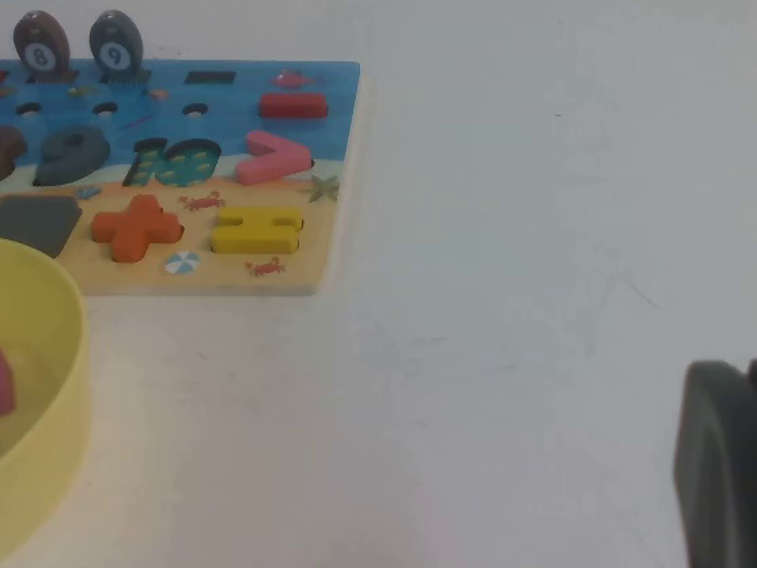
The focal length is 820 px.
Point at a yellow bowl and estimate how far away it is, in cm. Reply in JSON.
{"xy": [42, 378], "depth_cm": 27.9}
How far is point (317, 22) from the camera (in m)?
0.488
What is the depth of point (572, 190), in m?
0.363
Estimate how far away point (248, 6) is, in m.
0.505
